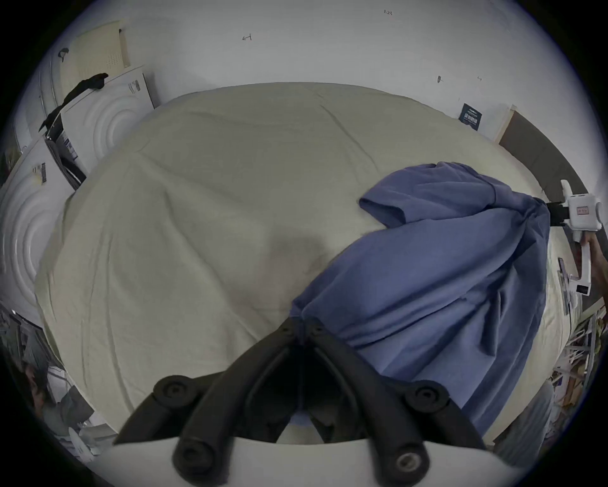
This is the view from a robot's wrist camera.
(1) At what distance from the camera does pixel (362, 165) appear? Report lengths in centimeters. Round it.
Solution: Roughly 21 cm.
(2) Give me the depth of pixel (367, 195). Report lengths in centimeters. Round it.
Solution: Roughly 18 cm.
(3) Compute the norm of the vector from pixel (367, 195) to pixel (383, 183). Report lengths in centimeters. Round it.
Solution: Roughly 3 cm.
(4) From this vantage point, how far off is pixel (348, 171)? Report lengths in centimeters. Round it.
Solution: It's about 20 cm away.
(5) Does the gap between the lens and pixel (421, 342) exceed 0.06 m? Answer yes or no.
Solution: yes
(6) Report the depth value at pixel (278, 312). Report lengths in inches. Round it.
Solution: The depth is 5 in.
